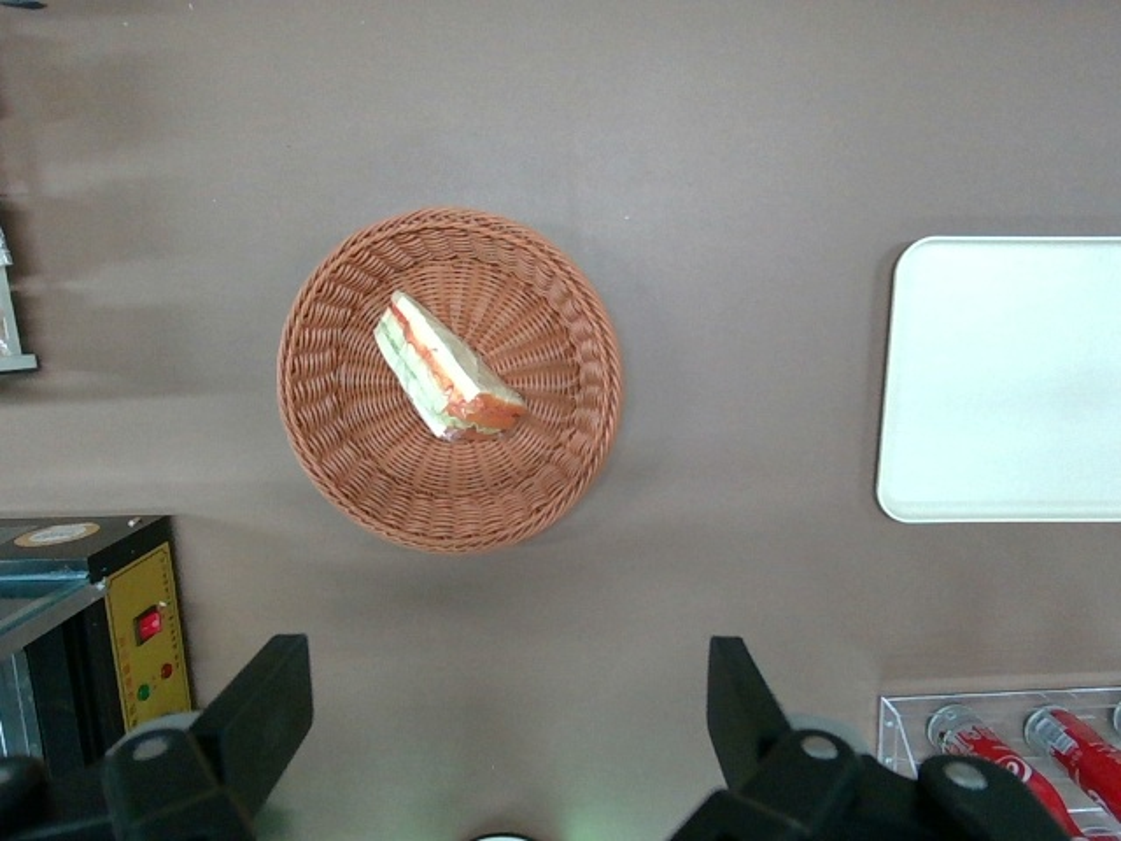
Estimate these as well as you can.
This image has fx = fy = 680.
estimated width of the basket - 293 mm
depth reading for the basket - 616 mm
